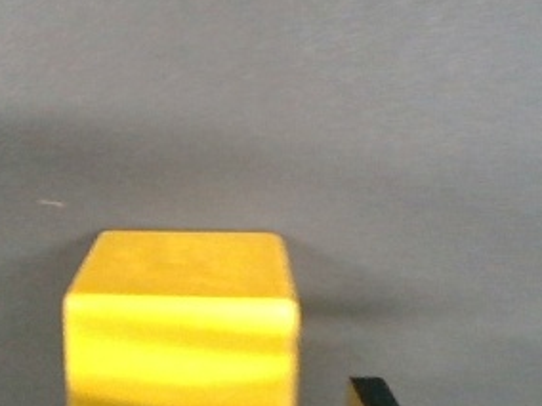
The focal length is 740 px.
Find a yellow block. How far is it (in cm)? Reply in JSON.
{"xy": [182, 321], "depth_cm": 15.3}
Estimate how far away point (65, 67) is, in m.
0.196
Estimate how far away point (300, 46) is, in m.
0.192
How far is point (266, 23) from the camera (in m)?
0.192
